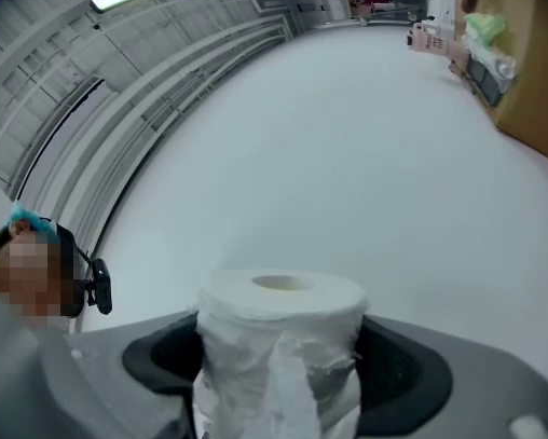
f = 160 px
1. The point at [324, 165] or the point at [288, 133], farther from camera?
The point at [288, 133]
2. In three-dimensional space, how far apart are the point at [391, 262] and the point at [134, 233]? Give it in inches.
40.6 in
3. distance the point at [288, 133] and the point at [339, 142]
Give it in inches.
7.2 in
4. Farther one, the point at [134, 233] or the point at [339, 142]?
The point at [134, 233]
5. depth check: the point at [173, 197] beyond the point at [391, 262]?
Yes
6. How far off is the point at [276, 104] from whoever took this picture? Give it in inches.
26.0 in
